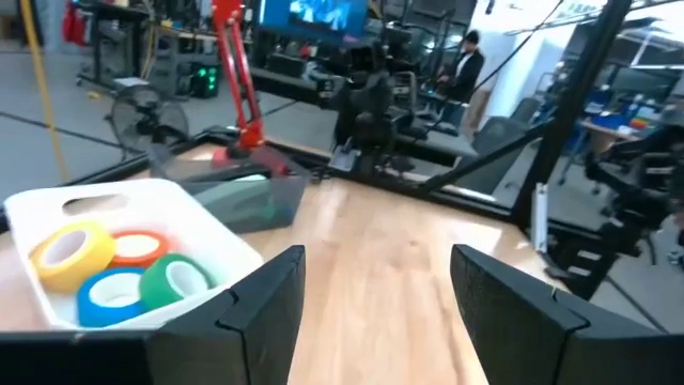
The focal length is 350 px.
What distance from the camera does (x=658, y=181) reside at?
0.686 m

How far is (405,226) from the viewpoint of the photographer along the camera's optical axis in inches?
24.54

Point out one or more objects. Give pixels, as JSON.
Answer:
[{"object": "person", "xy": [467, 66]}]

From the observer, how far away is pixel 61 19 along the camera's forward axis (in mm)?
4370

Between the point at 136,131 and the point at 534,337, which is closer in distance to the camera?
the point at 534,337

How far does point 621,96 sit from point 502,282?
5648 millimetres

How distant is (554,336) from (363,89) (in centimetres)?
54.0

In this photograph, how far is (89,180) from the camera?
1.554ft

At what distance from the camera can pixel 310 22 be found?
1.193 m

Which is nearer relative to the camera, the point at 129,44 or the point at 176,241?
the point at 176,241

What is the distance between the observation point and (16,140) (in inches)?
100.10

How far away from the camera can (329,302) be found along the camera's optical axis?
39.1 centimetres

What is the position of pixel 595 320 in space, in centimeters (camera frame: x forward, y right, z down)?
(6.1, 4.5, 2.2)

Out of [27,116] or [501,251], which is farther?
[27,116]

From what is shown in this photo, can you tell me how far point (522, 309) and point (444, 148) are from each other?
3.435 ft

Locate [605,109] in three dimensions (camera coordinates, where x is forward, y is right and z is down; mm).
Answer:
(4441, 3381, -1122)

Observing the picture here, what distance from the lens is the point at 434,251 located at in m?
0.562

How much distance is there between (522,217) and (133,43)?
4.844 m
